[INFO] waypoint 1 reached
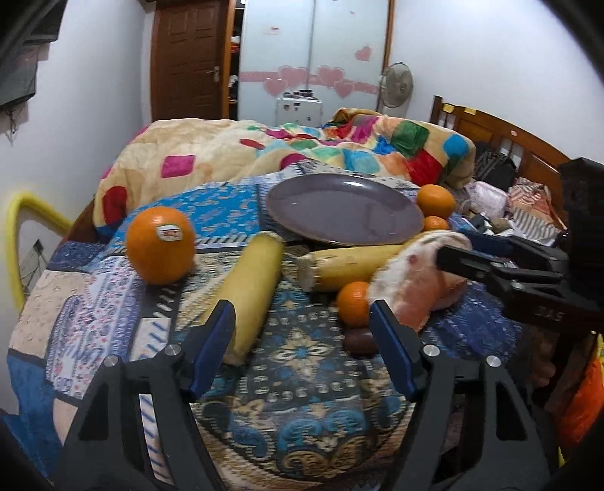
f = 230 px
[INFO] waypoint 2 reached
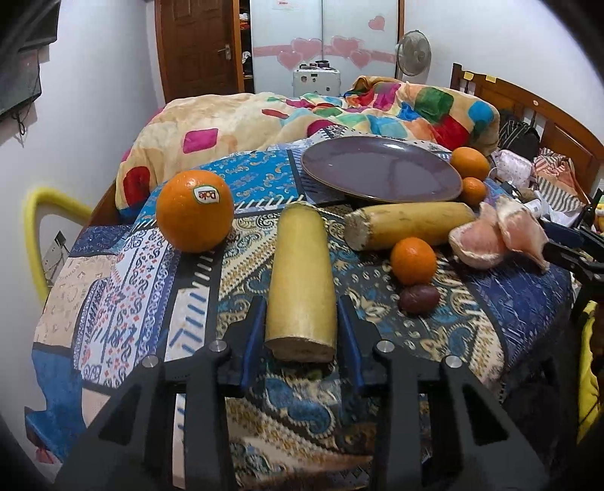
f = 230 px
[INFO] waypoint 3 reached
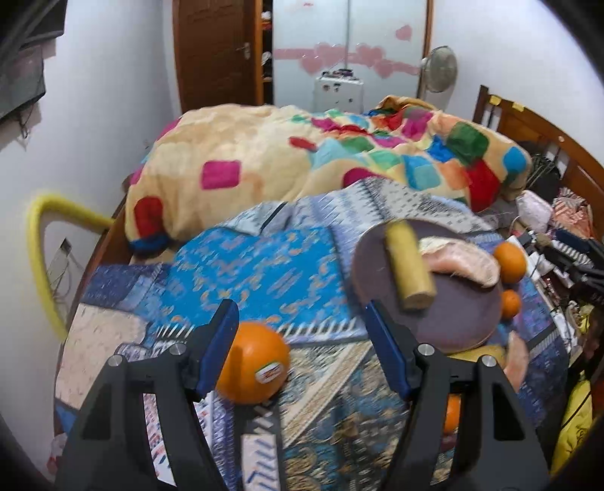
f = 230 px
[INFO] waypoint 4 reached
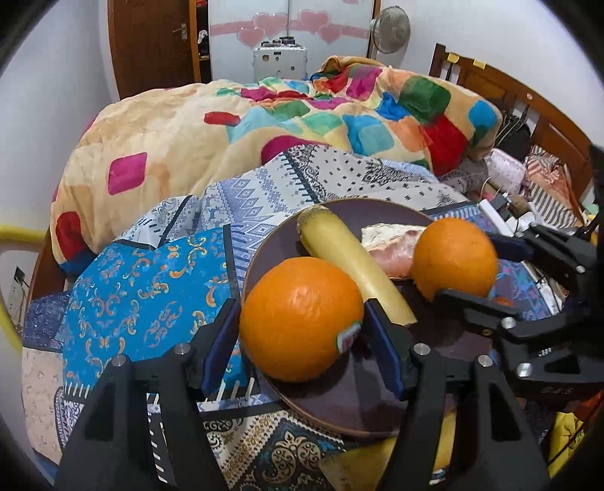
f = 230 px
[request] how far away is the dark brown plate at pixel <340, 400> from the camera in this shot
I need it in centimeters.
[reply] 11.1 cm
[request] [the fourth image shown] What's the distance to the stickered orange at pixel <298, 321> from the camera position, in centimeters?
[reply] 8.5 cm
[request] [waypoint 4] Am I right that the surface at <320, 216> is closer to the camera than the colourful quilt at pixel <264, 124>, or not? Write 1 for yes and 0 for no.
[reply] 1
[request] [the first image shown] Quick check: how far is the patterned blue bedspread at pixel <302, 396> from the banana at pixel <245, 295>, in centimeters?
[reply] 7.2 cm
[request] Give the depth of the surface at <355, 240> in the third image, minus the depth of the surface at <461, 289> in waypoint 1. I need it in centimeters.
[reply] 13.3 cm
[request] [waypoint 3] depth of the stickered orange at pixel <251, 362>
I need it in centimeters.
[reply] 13.0 cm
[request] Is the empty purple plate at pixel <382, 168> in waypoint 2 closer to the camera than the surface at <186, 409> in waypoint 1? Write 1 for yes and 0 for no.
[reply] 0
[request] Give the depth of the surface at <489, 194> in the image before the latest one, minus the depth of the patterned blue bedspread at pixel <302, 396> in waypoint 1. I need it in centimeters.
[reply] 39.1 cm
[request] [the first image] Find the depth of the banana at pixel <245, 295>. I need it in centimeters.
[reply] 14.1 cm
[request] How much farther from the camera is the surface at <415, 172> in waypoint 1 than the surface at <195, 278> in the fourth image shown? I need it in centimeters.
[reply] 46.4 cm
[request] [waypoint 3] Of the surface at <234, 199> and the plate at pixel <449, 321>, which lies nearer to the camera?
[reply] The plate at pixel <449, 321>
